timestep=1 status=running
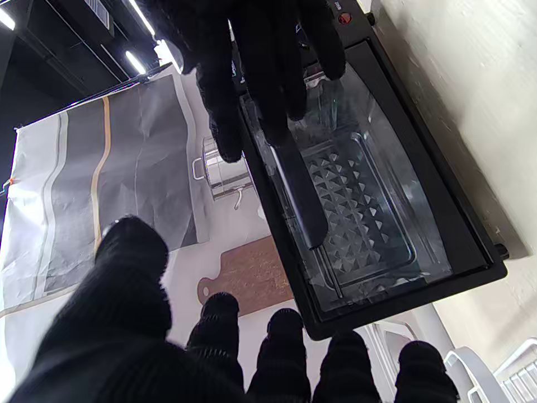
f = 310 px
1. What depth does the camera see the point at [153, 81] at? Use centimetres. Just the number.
105.5
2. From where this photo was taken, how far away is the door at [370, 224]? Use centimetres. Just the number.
28.2
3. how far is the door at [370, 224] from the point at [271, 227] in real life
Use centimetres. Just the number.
9.3
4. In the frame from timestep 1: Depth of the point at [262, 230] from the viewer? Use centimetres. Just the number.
68.7
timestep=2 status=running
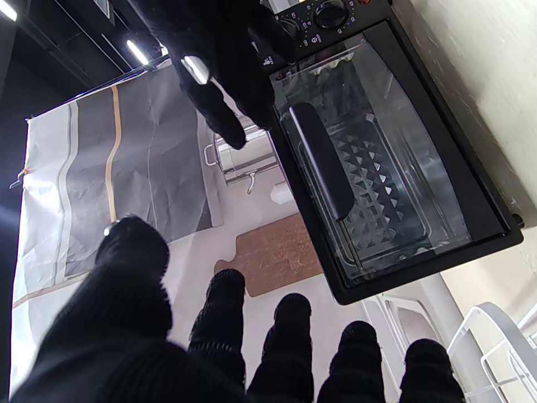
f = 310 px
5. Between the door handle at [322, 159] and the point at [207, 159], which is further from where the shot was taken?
point at [207, 159]
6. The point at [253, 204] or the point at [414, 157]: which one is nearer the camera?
point at [414, 157]
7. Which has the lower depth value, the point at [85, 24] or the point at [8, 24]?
point at [8, 24]
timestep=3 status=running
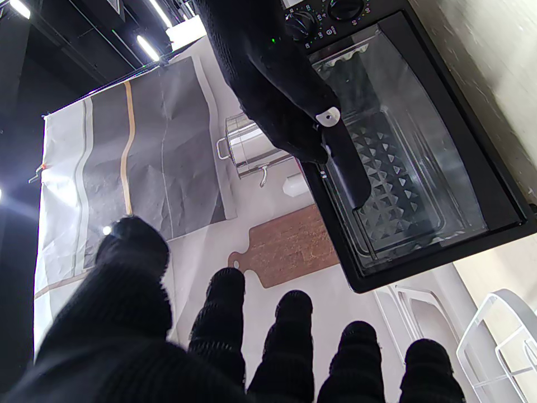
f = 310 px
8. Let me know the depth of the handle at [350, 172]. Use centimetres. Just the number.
26.4
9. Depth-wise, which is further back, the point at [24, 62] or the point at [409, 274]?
point at [24, 62]
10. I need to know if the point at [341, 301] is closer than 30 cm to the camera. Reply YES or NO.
NO
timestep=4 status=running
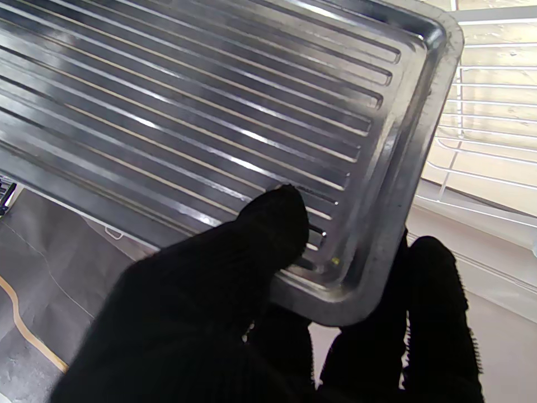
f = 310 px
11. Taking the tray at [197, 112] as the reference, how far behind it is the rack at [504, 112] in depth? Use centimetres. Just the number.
21.5
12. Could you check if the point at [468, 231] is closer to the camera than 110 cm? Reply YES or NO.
YES
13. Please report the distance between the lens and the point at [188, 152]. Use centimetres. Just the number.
12.9
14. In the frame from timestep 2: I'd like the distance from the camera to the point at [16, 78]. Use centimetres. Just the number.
299.6
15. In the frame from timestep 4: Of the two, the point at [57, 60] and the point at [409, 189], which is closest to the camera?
point at [409, 189]
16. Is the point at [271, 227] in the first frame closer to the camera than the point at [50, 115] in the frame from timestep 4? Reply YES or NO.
NO
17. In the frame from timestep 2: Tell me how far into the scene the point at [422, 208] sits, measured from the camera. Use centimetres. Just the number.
28.6
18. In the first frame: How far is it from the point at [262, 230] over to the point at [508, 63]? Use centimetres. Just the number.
54.1
